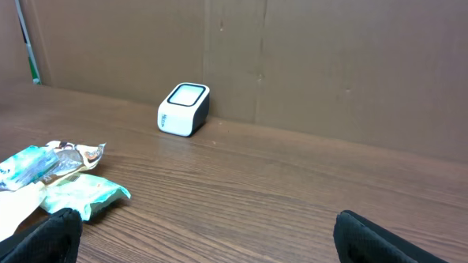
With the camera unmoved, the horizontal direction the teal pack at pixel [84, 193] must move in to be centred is right.
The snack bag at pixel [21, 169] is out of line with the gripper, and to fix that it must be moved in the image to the right.
